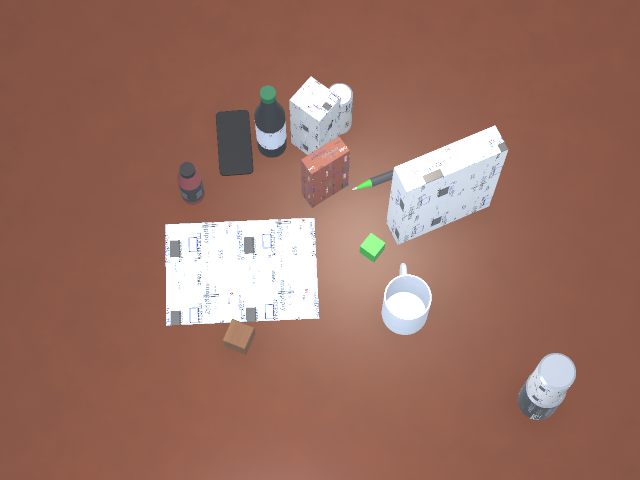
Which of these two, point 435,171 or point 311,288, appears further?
point 311,288

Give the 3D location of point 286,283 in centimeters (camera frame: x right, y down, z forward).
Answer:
(-6.6, 8.5, 248.4)

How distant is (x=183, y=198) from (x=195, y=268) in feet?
0.480

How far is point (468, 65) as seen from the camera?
2.651m

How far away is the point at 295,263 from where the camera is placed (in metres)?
2.498

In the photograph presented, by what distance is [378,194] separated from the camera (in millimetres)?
2550

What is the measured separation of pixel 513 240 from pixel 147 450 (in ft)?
2.696

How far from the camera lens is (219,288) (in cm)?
248.0

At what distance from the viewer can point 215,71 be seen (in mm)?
2646

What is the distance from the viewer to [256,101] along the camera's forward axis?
2622mm

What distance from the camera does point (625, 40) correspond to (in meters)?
2.672

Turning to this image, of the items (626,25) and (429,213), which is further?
(626,25)

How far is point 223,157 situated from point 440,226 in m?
0.460

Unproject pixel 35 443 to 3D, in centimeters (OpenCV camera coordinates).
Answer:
(-53.3, 38.1, 237.4)

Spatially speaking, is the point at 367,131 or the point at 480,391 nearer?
the point at 480,391

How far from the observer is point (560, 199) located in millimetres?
2546

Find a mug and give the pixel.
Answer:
(406, 303)

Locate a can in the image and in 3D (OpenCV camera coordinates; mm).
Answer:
[551,378], at (398, 238, 2180)

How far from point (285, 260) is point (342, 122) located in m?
0.301
